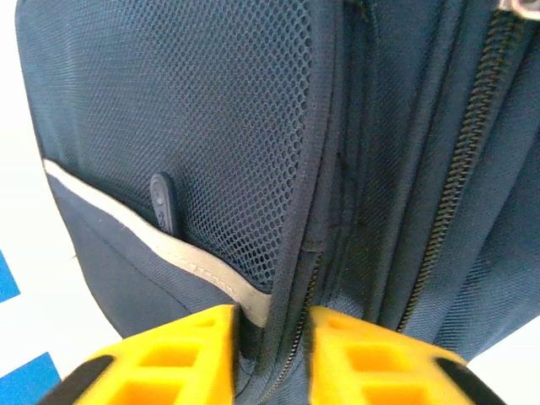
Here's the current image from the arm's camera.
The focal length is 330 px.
Camera distance of pixel (432, 114) in centimetres? 7.8
Pixel (191, 85) vs pixel (35, 315), which is nearer the lens? pixel (191, 85)
Check whether the distance from the camera to pixel (494, 116) is below 6 cm. No.
What depth does the camera see pixel (462, 261) at in centimetres? 9.3
